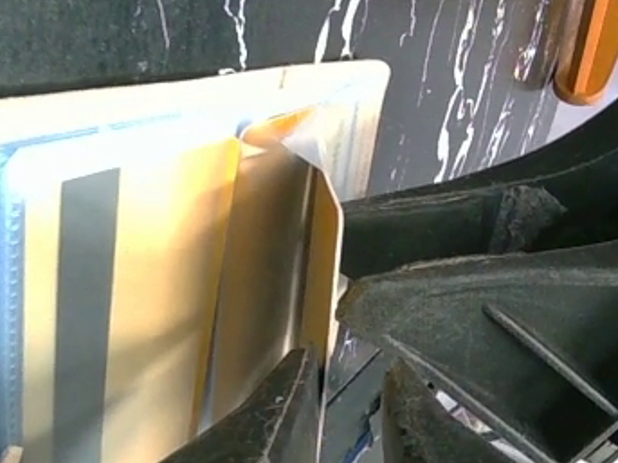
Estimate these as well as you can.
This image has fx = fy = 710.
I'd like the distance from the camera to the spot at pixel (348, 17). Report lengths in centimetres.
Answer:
The depth is 19.3cm.
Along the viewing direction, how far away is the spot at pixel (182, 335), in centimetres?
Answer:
Roughly 15.3cm.
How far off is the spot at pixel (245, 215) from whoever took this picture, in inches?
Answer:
It's 6.4in away.
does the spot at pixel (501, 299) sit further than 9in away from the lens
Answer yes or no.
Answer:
No.
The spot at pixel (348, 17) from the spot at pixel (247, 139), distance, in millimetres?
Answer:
approx 58mm
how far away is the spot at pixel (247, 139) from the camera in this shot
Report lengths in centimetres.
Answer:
About 15.6cm from the camera.
